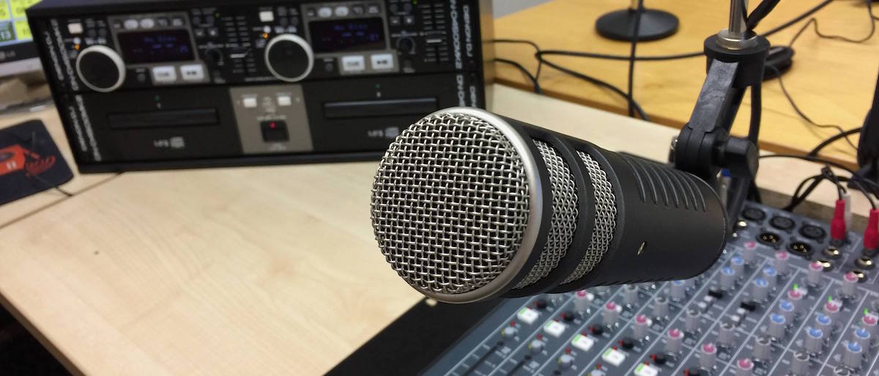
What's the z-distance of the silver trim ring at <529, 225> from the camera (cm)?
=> Roughly 31.3 cm
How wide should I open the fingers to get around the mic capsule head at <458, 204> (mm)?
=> Roughly 52 mm
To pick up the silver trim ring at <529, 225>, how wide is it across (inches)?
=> Roughly 2.0 in
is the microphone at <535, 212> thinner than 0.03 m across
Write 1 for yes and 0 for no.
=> 0
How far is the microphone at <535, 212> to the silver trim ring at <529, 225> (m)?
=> Roughly 0.004 m
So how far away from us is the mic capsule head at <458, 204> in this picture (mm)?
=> Roughly 318 mm
